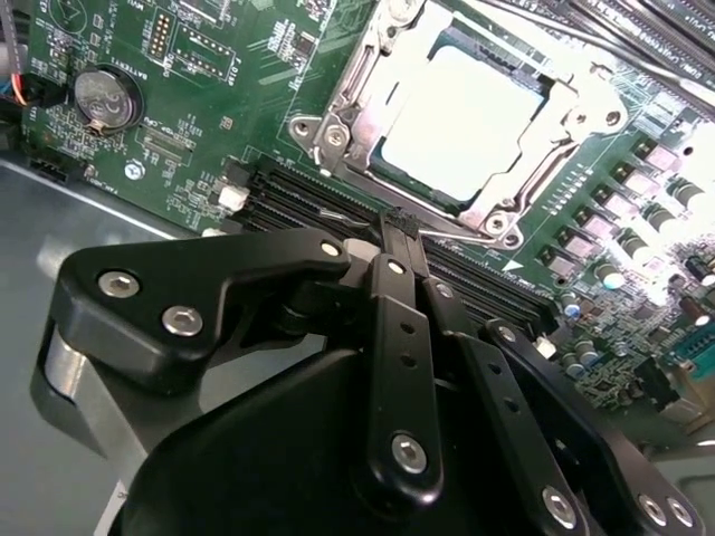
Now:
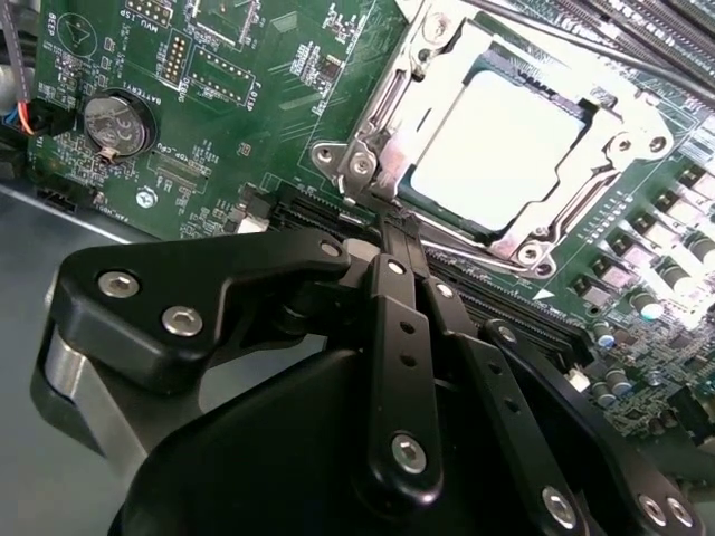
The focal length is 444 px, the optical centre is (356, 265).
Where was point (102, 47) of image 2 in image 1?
[91, 24]
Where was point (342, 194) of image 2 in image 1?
[318, 166]
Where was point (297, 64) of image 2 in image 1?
[274, 40]
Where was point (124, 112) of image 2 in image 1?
[112, 86]
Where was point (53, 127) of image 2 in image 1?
[45, 100]
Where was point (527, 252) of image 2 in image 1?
[494, 223]
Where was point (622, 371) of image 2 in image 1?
[591, 342]
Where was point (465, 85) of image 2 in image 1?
[429, 60]
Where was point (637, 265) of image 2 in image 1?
[599, 235]
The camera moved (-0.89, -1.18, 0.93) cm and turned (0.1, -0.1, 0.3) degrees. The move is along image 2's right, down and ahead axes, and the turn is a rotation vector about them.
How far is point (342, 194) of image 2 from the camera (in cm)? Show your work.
In image 1: (318, 166)
Lens distortion: small
Without the rotation = (318, 166) rotated by (-0.1, 0.1, -0.3) degrees = (318, 167)
Parallax in y = 167 - 194 = -27 px
Pixels from centre = 167 - 265 = -98 px
Depth = (focal length * move down - pixels from centre * move ahead) / parallax = (444 * (-1.18) - (-98) * 0.93) / (-27) = (-523.92 - (-91.14)) / (-27) = -432.78 / (-27) = 16.0 cm
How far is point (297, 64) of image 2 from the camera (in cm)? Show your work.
In image 1: (274, 40)
Lens distortion: small
Without the rotation = (274, 40) rotated by (-0.1, 0.1, -0.3) degrees = (274, 41)
Parallax in x = 274 - 297 = -23 px
Pixels from centre = 274 - 356 = -82 px
Depth = (focal length * move right - pixels from centre * move ahead) / parallax = (444 * (-0.89) - (-82) * 0.93) / (-23) = (-395.16 - (-76.26)) / (-23) = -318.9 / (-23) = 13.9 cm
